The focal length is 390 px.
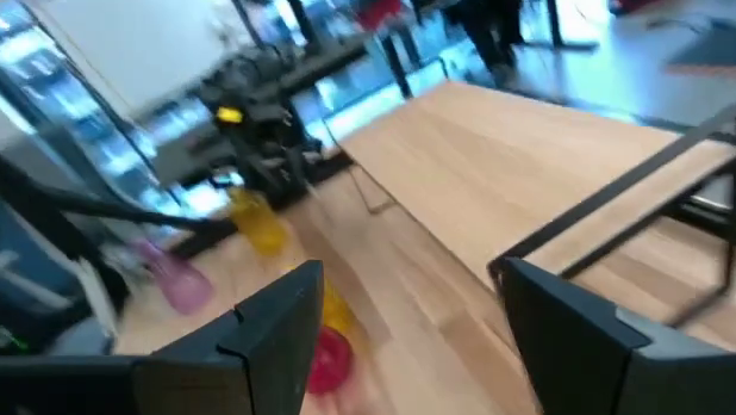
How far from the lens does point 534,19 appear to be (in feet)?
8.909

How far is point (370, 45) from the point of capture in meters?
1.195

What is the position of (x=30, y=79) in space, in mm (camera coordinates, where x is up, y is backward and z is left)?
(844, -2604, 2226)

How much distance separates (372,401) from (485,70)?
9.134 ft

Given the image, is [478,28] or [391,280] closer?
[391,280]

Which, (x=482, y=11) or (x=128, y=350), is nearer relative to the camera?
(x=128, y=350)

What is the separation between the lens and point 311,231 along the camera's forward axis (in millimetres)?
679

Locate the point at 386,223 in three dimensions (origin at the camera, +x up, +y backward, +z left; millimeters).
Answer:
(-25, -608, -30)

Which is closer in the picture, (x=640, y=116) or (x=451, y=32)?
(x=640, y=116)

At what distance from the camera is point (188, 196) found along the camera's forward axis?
1.078m

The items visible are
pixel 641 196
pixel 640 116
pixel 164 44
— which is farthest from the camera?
pixel 164 44

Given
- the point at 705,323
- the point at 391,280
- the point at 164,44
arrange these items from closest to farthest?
the point at 705,323, the point at 391,280, the point at 164,44

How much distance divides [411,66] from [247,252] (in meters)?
2.379

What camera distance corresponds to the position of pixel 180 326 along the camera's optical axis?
61.4 cm

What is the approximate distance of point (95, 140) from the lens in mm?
2846

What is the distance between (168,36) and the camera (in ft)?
8.805

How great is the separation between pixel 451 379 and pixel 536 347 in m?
0.311

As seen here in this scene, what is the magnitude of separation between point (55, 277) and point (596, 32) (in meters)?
3.525

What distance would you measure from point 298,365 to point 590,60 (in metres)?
2.977

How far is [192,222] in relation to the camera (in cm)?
76.7

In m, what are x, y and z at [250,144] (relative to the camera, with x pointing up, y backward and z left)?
(0.097, -0.607, 0.181)

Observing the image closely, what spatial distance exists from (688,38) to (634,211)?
2790 mm

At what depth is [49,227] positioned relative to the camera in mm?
673
